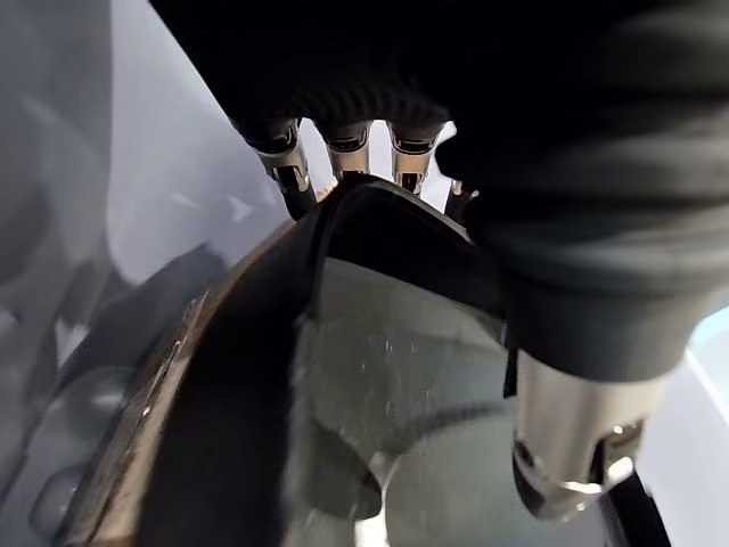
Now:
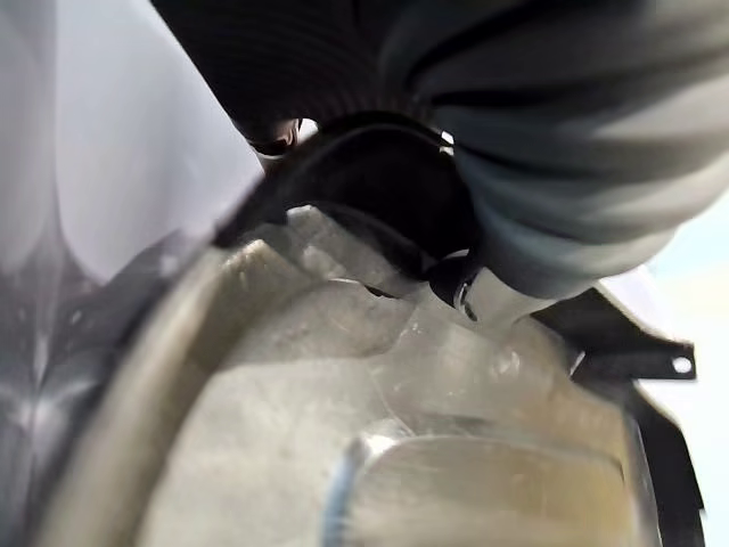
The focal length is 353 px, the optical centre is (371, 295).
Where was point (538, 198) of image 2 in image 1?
on the gripper
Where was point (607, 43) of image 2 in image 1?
on the gripper
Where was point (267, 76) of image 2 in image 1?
on the gripper
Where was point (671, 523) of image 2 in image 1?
out of view
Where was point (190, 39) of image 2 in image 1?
on the gripper
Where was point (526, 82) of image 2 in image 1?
on the gripper
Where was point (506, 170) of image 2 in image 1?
on the gripper
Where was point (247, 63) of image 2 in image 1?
on the gripper
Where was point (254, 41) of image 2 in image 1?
on the gripper
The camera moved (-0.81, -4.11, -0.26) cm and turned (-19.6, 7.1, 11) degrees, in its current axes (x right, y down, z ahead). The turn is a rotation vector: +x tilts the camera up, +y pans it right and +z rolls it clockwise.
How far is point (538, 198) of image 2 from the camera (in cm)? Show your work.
In image 1: it moves with the camera, so can't triangulate
Estimated depth ≈ 6.1 cm
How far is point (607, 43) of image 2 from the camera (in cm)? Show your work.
In image 1: it moves with the camera, so can't triangulate
Estimated depth ≈ 4.0 cm
